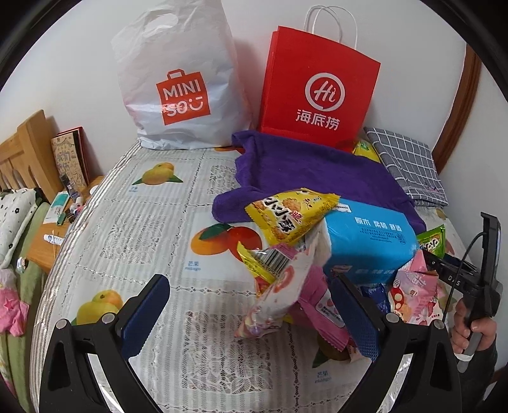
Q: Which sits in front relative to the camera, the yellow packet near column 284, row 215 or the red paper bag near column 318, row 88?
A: The yellow packet
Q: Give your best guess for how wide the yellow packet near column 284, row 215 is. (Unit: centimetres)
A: 4.7 cm
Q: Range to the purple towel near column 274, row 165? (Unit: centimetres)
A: 35.1 cm
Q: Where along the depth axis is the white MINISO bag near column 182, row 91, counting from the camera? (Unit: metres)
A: 0.273 m
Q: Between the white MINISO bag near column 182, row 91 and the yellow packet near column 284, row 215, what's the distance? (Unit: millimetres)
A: 283 mm
